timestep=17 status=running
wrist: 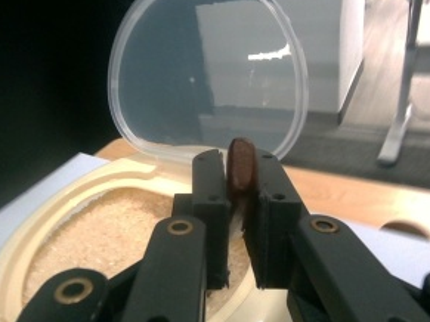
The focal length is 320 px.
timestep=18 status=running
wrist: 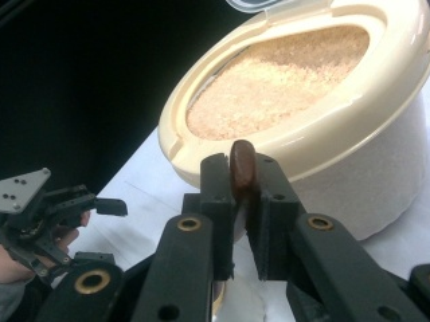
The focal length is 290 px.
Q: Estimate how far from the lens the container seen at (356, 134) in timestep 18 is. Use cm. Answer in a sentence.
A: The container seen at (356, 134) in timestep 18 appears at a camera distance of 14.4 cm.
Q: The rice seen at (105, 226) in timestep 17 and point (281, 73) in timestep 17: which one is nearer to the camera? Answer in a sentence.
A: Depth-wise, of the rice seen at (105, 226) in timestep 17 and point (281, 73) in timestep 17, the nearer is point (281, 73) in timestep 17.
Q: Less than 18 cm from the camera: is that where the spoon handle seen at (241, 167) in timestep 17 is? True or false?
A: True
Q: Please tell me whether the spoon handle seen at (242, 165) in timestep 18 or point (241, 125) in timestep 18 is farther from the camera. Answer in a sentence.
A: As for the spoon handle seen at (242, 165) in timestep 18 and point (241, 125) in timestep 18, the farther away is point (241, 125) in timestep 18.
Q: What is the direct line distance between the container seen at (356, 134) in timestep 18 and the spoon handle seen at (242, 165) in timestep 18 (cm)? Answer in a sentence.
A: Measured point to point, the container seen at (356, 134) in timestep 18 and the spoon handle seen at (242, 165) in timestep 18 are 8.2 cm apart.
